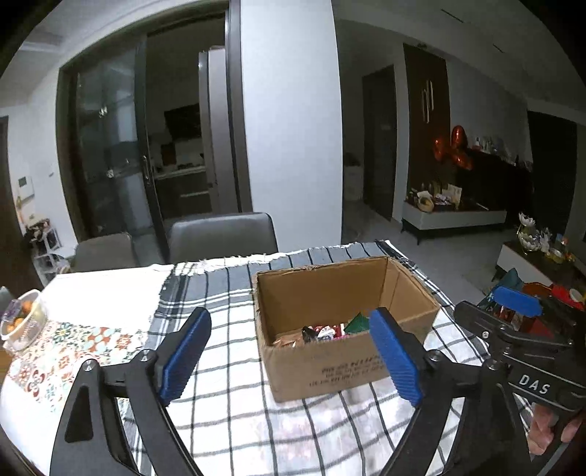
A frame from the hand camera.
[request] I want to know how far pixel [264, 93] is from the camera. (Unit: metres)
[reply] roughly 1.085 metres
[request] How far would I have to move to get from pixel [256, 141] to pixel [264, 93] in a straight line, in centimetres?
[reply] roughly 30.6 centimetres
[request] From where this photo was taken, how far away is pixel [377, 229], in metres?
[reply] roughly 2.576 metres
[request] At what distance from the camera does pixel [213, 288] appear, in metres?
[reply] roughly 0.557 metres
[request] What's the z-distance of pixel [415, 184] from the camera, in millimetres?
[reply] roughly 2259 millimetres
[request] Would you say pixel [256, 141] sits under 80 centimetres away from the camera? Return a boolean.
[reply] false
